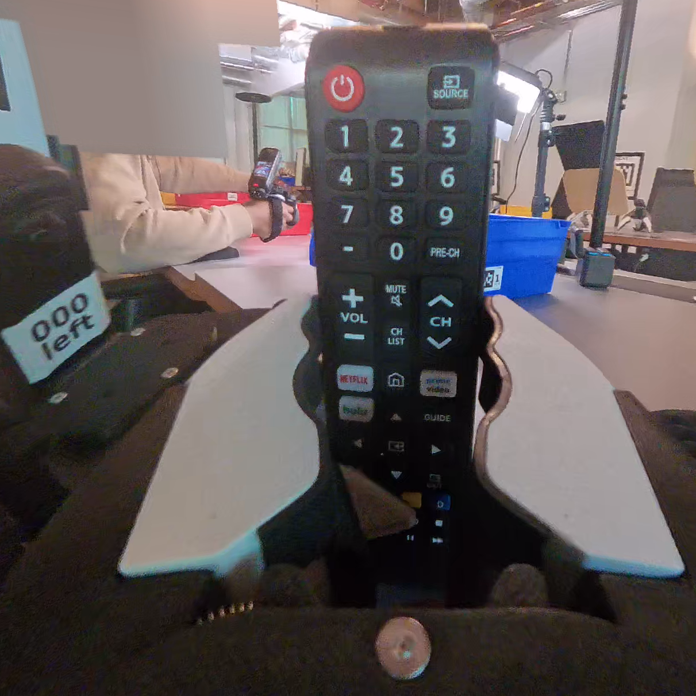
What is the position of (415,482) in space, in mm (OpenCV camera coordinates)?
(22, 40, 138)

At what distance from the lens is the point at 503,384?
9.2 cm

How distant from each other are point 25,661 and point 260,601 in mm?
25

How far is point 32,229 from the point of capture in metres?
0.16

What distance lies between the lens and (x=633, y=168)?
9.514 feet

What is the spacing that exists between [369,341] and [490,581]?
0.09 metres

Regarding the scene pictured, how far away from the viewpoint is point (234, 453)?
8.1 cm

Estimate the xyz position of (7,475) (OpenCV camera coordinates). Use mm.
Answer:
(-141, 54, 220)

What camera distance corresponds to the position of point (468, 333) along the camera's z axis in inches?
4.65

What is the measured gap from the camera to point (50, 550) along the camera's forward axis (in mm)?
70

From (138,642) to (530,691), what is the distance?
0.04 m

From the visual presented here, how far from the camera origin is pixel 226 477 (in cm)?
7.7

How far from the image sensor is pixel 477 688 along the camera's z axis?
47 mm

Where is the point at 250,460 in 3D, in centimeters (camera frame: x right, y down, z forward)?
(-1.5, 1.8, 7.9)

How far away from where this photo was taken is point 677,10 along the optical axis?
3.92 metres
